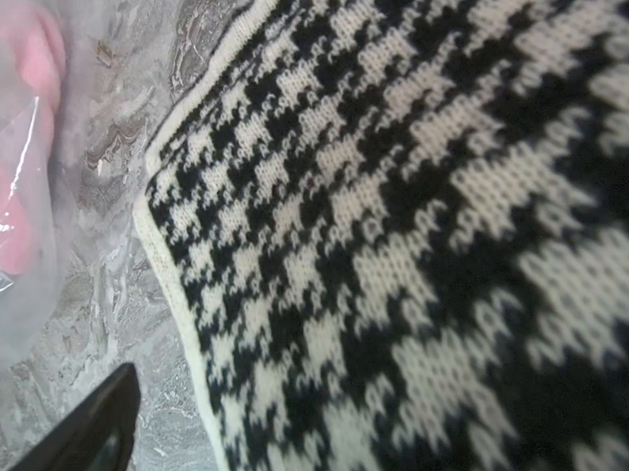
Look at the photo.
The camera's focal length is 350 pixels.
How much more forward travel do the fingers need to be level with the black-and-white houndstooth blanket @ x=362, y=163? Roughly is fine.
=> Close to 6 centimeters.
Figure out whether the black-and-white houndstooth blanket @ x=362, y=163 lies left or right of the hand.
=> Right, no doubt.
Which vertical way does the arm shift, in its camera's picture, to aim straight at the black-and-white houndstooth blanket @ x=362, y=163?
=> Looks like up.
